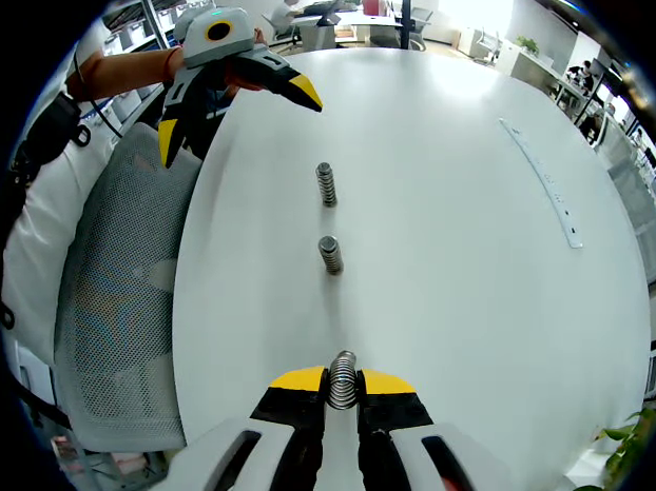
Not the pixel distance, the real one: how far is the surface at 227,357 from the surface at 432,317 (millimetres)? 208
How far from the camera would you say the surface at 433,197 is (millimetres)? 240
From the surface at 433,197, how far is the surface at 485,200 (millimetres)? 77
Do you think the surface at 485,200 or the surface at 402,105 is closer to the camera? surface at 485,200
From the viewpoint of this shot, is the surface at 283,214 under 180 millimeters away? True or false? False.
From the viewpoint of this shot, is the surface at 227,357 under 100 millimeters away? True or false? False.
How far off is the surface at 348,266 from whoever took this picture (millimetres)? 217
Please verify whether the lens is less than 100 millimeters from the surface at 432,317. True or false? False.
